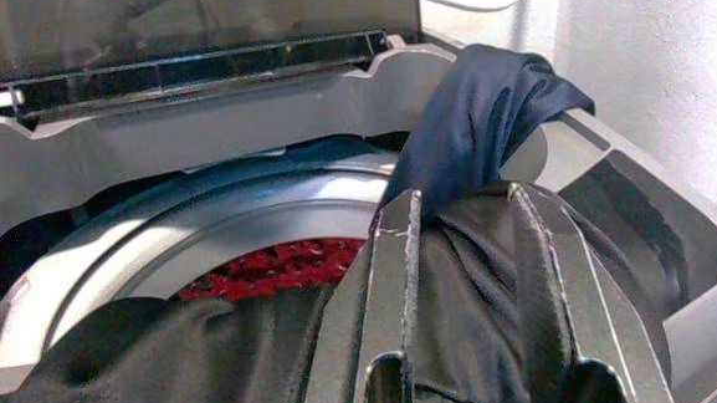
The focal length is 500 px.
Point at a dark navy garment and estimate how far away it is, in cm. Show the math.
Location: (495, 95)
Endpoints: (392, 177), (550, 65)
Span in the image = √((550 - 392)² + (177 - 65)²) = 194 px
Actual span ≈ 16.9 cm
Depth = focal length · actual span / span in the image = 500 · 16.9 / 194 = 43.6 cm
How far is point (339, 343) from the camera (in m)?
0.071
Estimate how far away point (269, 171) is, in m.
0.545
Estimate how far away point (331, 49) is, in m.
0.507
